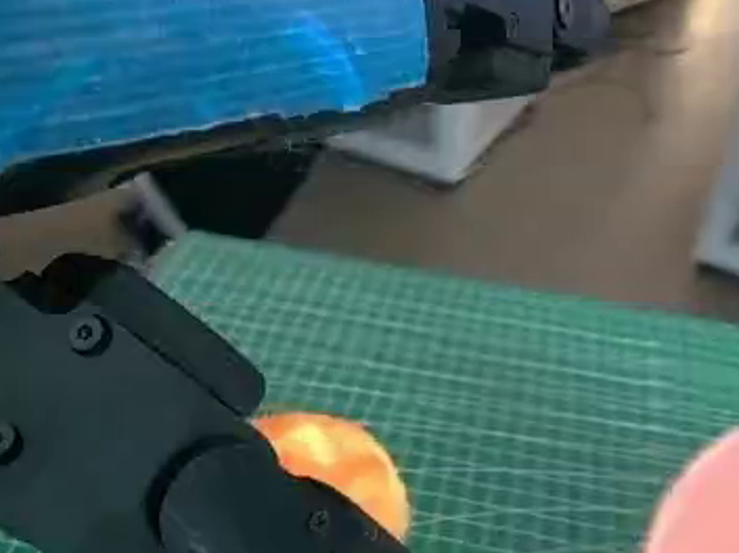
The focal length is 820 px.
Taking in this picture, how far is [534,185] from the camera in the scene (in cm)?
187.1

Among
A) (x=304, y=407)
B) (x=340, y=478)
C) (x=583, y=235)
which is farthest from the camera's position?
(x=583, y=235)

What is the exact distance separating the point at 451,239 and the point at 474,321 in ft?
4.223

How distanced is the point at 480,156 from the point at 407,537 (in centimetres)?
172.3

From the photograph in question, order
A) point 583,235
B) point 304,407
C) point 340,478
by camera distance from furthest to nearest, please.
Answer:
1. point 583,235
2. point 304,407
3. point 340,478

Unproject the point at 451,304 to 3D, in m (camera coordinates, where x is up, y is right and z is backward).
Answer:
(-0.014, 0.042, -0.421)

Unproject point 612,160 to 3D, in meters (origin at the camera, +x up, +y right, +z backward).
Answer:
(0.288, 0.603, -1.990)

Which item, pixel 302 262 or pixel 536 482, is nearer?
pixel 536 482

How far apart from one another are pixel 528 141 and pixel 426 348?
5.717ft

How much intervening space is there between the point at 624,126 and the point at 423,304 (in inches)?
74.48

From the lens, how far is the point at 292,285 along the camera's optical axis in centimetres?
43.0

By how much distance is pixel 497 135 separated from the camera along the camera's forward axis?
2.036 m

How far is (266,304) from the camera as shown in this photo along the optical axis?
1.366 ft

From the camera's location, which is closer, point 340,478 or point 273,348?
point 340,478

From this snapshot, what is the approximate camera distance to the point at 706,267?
1.640 meters

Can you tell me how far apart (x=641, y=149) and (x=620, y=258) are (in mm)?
512

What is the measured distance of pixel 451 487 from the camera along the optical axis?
329mm

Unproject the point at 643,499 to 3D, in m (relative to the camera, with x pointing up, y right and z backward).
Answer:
(-0.090, 0.111, -0.326)

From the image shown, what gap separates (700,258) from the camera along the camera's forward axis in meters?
1.638

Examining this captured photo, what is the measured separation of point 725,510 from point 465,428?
0.443 feet

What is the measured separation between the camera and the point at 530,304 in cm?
42.4

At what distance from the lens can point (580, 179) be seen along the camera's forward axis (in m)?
1.907

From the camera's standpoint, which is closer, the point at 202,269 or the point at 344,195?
the point at 202,269
